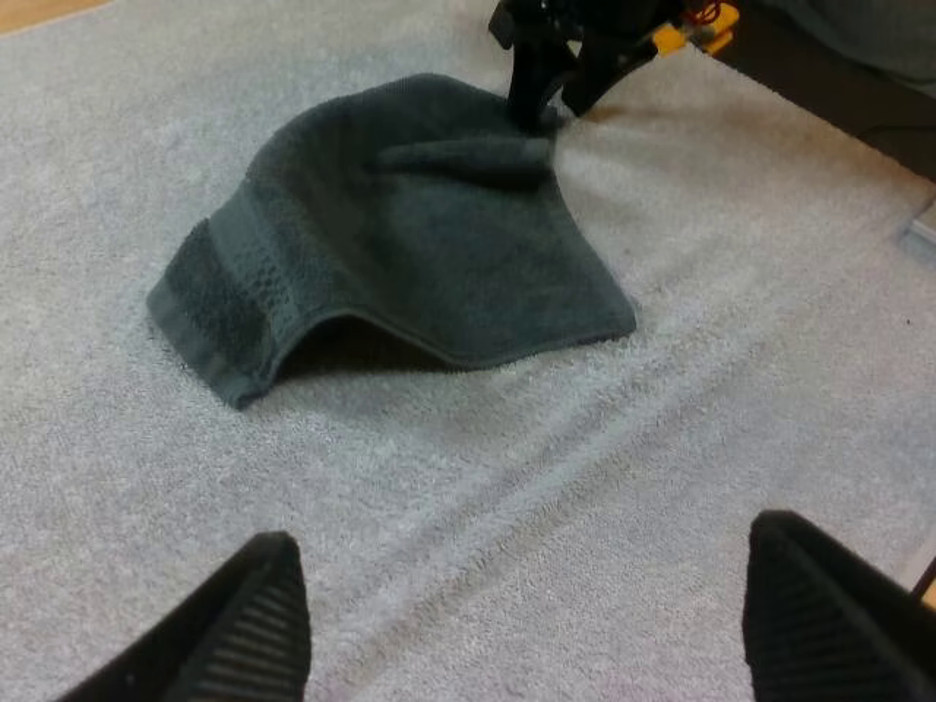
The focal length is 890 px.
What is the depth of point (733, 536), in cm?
41.1
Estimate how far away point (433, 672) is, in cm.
35.1
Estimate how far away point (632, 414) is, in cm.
45.0
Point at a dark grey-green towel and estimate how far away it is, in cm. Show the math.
Pixel: (401, 211)
Opposite edges: (152, 290), (560, 196)
Size in the image = sqrt((560 - 152)**2 + (290 - 196)**2) = 419 px
Physical size ~ 24.6 cm
Distance from the camera = focal length * physical size / size in the image = 890 * 24.6 / 419 = 52.3 cm
